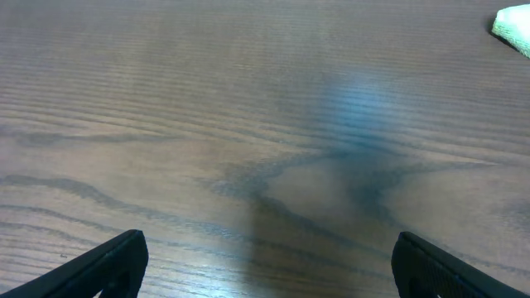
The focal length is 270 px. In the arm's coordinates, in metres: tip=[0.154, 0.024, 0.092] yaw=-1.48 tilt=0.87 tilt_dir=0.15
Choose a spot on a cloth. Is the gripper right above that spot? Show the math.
Cloth: at (512, 20)
Where the gripper would land: (275, 256)
Error right in the image ≈ 0.214 m
Error up in the image ≈ 0.195 m
Image right, in the arm's axes = (cos(yaw), sin(yaw)) = (cos(-1.48), sin(-1.48)) = (0.091, -0.996)
Image up, in the arm's axes = (-sin(yaw), cos(yaw)) = (0.996, 0.091)
Move = error right × image right + error up × image up = 0.214 × (0.091, -0.996) + 0.195 × (0.996, 0.091) = (0.214, -0.195) m
Goal = tip + move = (0.154, 0.024) + (0.214, -0.195) = (0.368, -0.171) m
Distance to move = √(0.214² + (-0.195)²) = 0.290 m
Lined up (within 0.02 m)? 0.290 ≥ 0.02, so no
